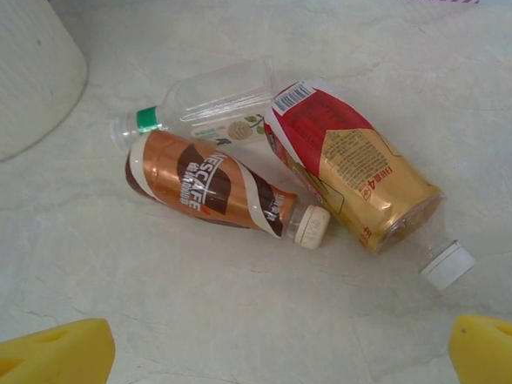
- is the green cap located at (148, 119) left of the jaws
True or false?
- True.
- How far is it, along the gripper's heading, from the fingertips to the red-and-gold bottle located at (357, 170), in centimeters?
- ~14 cm.
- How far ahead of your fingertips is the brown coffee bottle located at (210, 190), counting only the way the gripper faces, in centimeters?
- ~16 cm.
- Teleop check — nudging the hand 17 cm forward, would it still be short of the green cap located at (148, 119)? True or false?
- True.
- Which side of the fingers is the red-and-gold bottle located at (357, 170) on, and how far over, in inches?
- Right by 2 in.
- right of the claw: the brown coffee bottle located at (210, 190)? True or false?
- False.
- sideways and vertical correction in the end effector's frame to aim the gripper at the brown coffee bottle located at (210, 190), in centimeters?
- Left by 5 cm / down by 3 cm.
